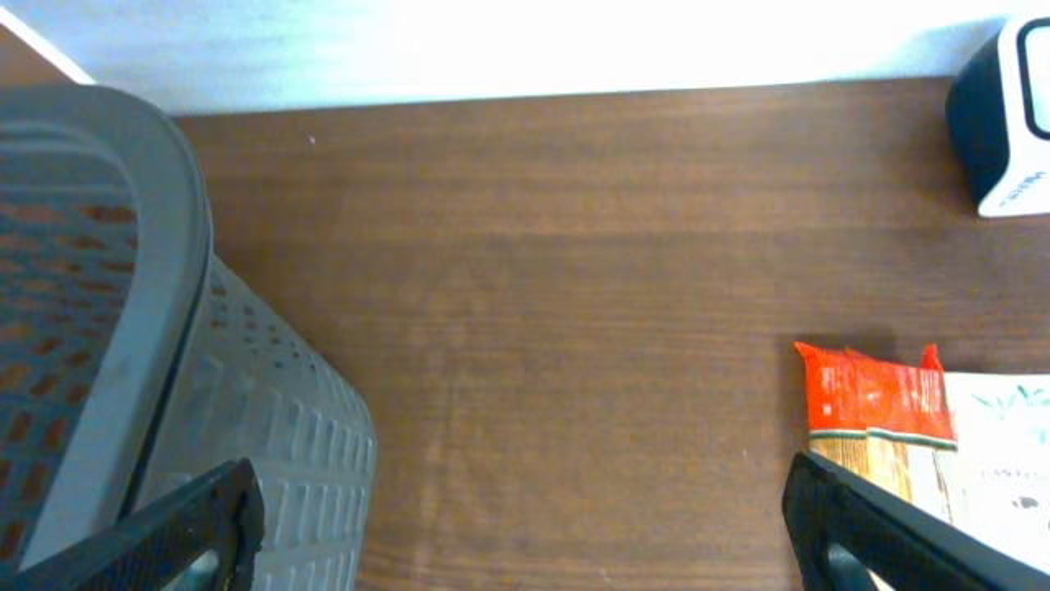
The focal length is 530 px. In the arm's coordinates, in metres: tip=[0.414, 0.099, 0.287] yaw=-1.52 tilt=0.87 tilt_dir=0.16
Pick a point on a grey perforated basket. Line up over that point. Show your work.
Grey perforated basket: pixel (166, 383)
Where the gripper would land: (580, 517)
Gap right in the picture ≈ -0.100 m
Gap up in the picture ≈ 0.028 m
Picture right, in the arm's axes = (cos(yaw), sin(yaw)) = (cos(-1.52), sin(-1.52)) = (0.051, -0.999)
Picture up, in the arm's axes = (-sin(yaw), cos(yaw)) = (0.999, 0.051)
Move = gap right * picture right + gap up * picture up = -0.100 * (0.051, -0.999) + 0.028 * (0.999, 0.051) = (0.023, 0.101) m
Target = tip + move = (0.414, 0.099) + (0.023, 0.101) = (0.437, 0.200) m
Length of the move = sqrt(0.023^2 + 0.101^2) = 0.104 m
Lined up already (within 0.02 m)? 0.104 >= 0.02, so no
